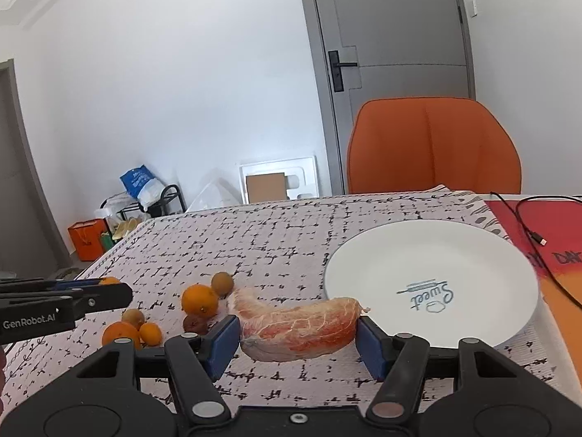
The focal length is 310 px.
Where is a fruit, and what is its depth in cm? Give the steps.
Pixel: (200, 301)
Opposite edges: (196, 315), (204, 285)
Apparent size = √((204 - 196)² + (315 - 285)²) = 31 px
Physical size ≈ 3.2 cm
Distance from the camera = focal length · physical size / apparent size = 310 · 3.2 / 31 = 32.0 cm
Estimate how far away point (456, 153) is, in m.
0.719
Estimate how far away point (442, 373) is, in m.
0.085
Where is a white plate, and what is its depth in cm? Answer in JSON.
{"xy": [444, 283], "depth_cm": 29.4}
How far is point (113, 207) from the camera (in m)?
1.911
